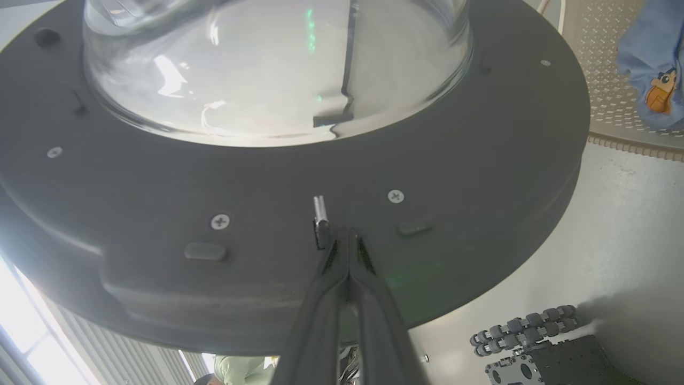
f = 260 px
Taking depth into account, the point at (584, 330) and the washing machine door at (320, 176) are 510mm apart.
From where the picture was taken, the point at (443, 108) is about 143mm away.
The range from the camera to the washing machine door at (320, 176) is 120mm.
The point at (282, 198) appears at a camera distance of 113mm.
Between the point at (596, 338) and the point at (190, 163), the lens is nearest to the point at (190, 163).
